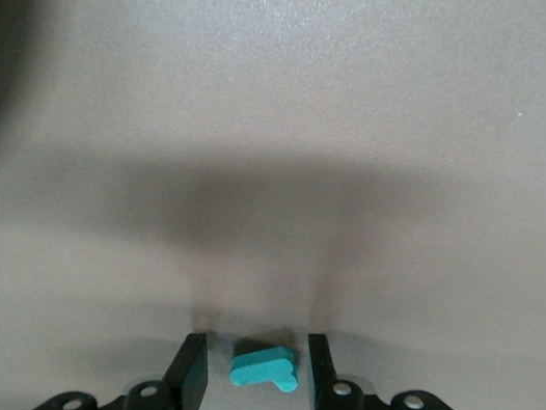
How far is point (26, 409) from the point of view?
0.167 metres

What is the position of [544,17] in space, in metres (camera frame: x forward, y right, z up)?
(0.127, 0.088, 0.061)

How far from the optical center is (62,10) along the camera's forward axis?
126 mm

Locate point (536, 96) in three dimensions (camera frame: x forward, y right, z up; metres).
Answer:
(0.134, 0.089, 0.037)

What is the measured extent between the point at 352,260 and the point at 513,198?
62 mm

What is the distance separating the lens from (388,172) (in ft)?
0.461

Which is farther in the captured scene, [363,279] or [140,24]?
[363,279]

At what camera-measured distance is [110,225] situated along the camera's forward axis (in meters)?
0.146

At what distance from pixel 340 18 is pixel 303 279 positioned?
0.092 m

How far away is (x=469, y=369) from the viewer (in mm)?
162

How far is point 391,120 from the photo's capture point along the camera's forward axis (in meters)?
0.136

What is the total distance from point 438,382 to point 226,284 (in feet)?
0.317

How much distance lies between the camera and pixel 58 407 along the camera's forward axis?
0.351 ft

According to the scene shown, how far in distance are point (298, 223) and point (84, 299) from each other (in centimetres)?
8.6

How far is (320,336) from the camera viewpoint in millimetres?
153

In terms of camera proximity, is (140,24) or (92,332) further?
(92,332)

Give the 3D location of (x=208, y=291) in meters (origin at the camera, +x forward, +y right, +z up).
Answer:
(0.153, -0.024, -0.033)

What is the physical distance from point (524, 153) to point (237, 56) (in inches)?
4.13

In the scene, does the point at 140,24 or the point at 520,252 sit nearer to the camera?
the point at 140,24

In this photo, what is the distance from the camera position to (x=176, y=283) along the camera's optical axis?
0.499 ft

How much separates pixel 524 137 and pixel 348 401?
106mm
